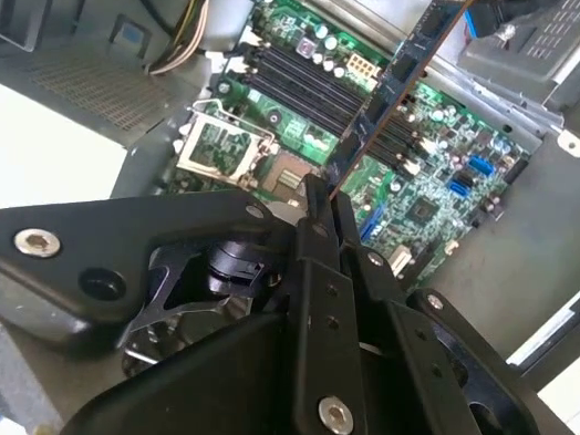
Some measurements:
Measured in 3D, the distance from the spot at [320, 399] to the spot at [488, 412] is 5.0 cm.
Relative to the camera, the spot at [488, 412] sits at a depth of 9.2 cm.
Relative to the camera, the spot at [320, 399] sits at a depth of 6.4 cm.
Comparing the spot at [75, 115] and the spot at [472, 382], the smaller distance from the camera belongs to the spot at [472, 382].
